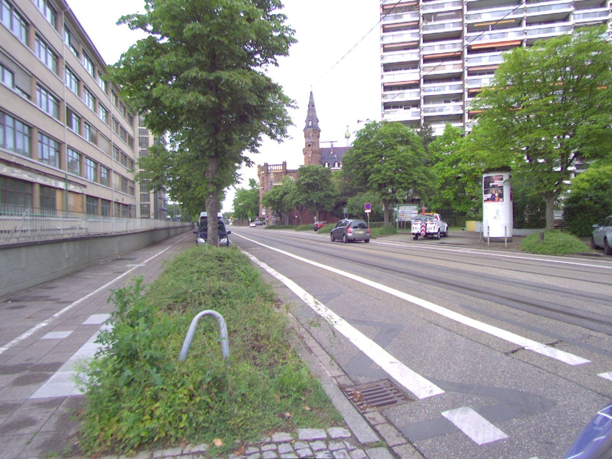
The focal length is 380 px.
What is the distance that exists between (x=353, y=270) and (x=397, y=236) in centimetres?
2087

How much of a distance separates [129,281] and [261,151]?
15634mm

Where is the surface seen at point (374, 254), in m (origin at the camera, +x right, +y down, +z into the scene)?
(2.85, 0.99, 15.79)

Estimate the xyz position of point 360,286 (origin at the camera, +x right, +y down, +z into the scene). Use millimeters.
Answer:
(1210, 1210, 8365)

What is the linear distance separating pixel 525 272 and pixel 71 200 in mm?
40296

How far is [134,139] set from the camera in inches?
2702

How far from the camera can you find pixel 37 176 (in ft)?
97.3

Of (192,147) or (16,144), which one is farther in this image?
(16,144)

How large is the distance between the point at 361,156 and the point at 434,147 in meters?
12.9

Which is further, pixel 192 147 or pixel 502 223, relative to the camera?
pixel 502 223

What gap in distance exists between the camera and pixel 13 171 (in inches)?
1021

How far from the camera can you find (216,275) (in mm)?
7117

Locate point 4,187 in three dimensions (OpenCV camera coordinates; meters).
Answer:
(-22.89, -3.05, 28.72)

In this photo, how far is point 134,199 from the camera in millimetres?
68518

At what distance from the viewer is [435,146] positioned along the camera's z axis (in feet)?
146

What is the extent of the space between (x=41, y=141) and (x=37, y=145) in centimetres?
124

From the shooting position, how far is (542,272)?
380 inches

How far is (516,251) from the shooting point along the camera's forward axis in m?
16.3

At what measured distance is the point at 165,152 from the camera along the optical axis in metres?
22.2

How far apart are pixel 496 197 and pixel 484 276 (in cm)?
1480

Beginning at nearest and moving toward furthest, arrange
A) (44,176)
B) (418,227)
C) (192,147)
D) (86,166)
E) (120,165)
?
1. (192,147)
2. (418,227)
3. (44,176)
4. (86,166)
5. (120,165)

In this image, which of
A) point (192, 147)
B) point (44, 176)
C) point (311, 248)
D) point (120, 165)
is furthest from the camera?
point (120, 165)
